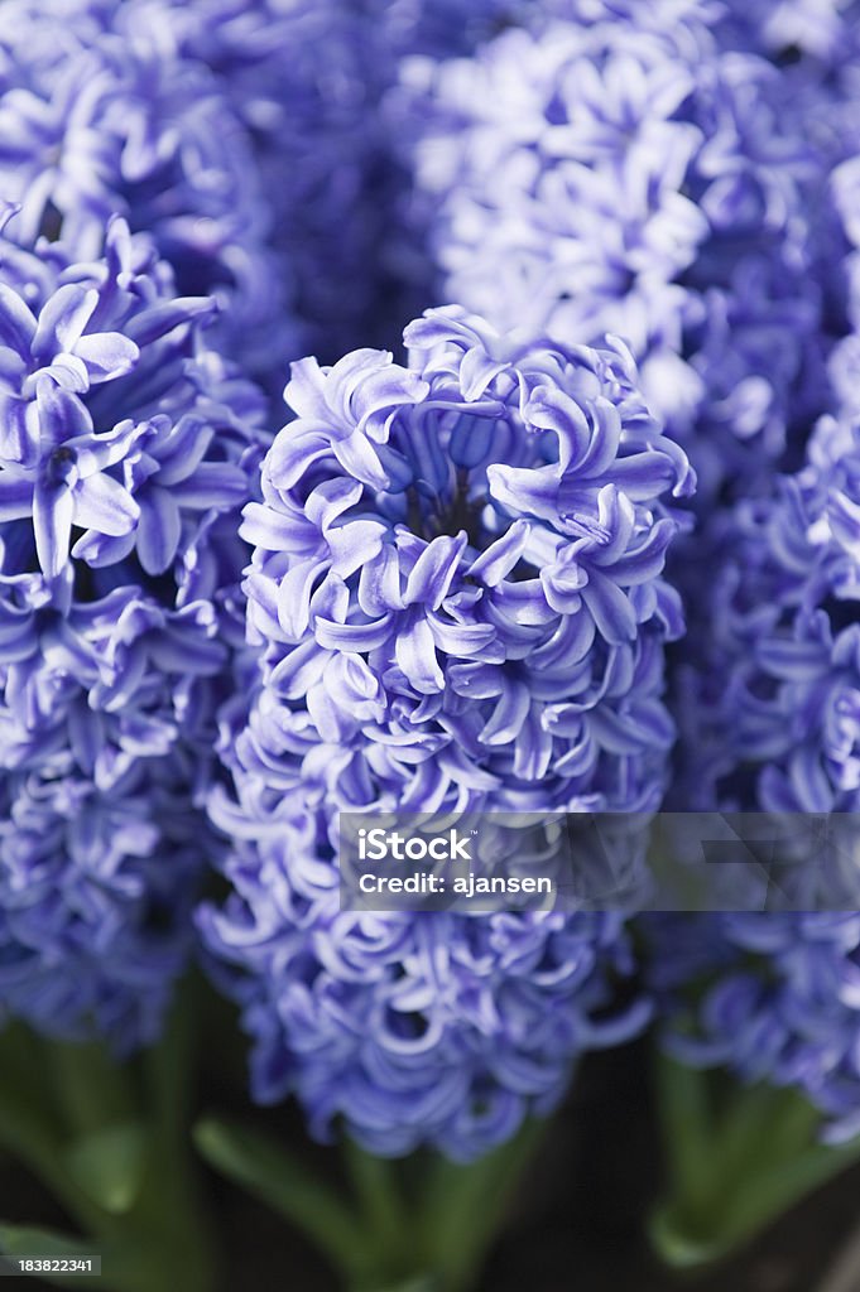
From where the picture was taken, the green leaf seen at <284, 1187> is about 0.378 meters away.
